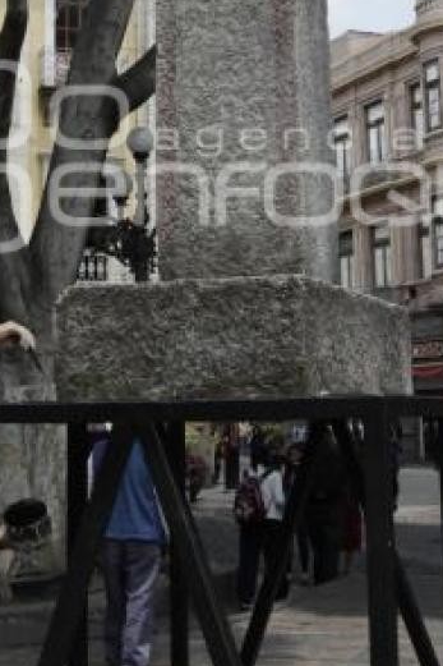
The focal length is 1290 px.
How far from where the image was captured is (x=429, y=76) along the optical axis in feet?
116

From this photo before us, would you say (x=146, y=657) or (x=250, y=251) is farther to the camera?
(x=146, y=657)

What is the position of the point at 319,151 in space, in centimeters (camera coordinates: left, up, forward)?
(-30, 55, 386)

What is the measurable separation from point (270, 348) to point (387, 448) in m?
0.55

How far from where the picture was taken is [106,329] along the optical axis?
370cm

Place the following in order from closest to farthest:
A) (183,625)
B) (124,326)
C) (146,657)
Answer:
(124,326) → (183,625) → (146,657)

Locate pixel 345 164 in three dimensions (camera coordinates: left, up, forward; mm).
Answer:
(-3826, 5189, 39535)

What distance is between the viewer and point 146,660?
830 cm

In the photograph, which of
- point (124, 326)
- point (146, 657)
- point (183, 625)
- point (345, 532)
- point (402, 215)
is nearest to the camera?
point (124, 326)

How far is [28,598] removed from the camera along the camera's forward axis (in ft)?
38.0

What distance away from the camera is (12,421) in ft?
11.0

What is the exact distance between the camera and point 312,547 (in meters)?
13.4

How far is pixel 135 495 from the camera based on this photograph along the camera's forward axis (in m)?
8.10

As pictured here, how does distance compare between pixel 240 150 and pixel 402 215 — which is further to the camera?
pixel 402 215

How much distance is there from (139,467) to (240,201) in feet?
14.8

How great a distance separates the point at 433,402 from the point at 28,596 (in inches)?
339

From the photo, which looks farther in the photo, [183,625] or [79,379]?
[183,625]

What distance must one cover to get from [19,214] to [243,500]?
13.6m

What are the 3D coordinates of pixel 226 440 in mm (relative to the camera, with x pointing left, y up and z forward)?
(-96, -2122, 26530)

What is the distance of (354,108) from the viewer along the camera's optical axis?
130 feet

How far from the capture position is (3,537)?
4193mm

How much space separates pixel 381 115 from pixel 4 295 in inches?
1143

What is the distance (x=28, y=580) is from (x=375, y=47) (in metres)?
29.4
